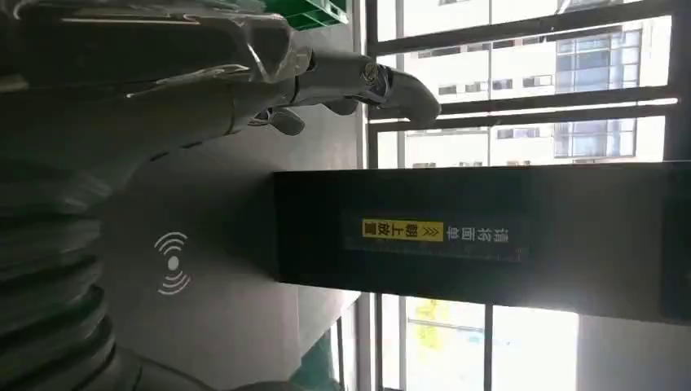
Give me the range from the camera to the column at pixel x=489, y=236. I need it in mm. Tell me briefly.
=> Somewhere near 357 millimeters.
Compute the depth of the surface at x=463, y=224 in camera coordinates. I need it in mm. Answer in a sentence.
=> The depth is 365 millimeters.
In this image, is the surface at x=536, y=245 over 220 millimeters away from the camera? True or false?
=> True.
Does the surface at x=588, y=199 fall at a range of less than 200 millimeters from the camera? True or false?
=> False.
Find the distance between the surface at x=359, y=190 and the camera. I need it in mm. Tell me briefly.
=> Roughly 408 millimeters.
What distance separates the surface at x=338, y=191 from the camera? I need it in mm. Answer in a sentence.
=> I'd estimate 419 millimeters.
